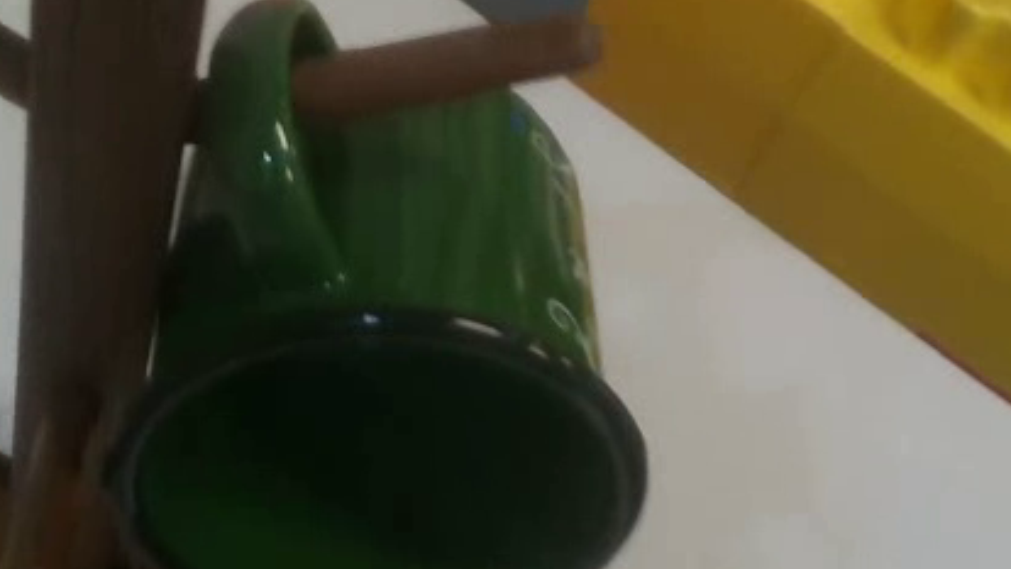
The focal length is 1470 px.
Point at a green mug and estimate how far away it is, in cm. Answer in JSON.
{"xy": [379, 445], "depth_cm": 29.1}
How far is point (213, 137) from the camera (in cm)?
21.7
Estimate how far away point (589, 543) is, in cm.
25.7
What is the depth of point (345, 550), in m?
0.275
